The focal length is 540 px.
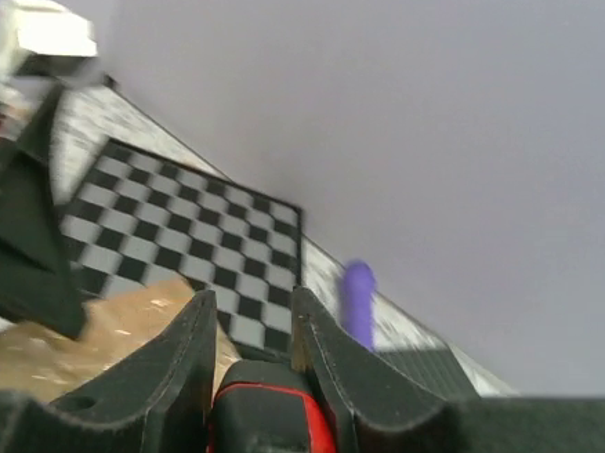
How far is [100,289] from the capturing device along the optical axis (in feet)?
1.832

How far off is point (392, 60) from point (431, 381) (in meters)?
0.406

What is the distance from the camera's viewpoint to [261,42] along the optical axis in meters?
0.789

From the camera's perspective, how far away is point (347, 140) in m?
0.775

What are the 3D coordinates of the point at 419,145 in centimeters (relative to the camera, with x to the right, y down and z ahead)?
(15.2, -10.6, 72.9)

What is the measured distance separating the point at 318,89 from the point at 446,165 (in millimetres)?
206

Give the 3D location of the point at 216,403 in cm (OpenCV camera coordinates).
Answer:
(-1.4, 2.9, 8.8)

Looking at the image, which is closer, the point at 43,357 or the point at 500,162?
the point at 43,357

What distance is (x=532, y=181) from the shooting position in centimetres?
67.8

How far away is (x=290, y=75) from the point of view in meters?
0.785

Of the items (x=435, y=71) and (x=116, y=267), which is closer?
(x=116, y=267)

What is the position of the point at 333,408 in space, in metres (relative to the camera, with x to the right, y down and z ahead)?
(0.004, 0.025, 0.075)

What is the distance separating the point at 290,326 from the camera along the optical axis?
0.640 meters

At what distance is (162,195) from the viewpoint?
72.4 centimetres

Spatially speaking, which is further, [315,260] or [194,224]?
[315,260]

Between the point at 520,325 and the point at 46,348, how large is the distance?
63.9cm

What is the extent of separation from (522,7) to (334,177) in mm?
318

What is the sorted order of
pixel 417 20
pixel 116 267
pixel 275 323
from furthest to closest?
pixel 417 20 > pixel 275 323 > pixel 116 267

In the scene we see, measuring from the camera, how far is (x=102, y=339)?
28.6 cm

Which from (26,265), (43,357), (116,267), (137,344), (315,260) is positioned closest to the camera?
(26,265)

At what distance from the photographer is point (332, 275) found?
788 mm

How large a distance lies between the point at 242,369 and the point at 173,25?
849mm

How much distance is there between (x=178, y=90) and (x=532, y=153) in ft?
1.787
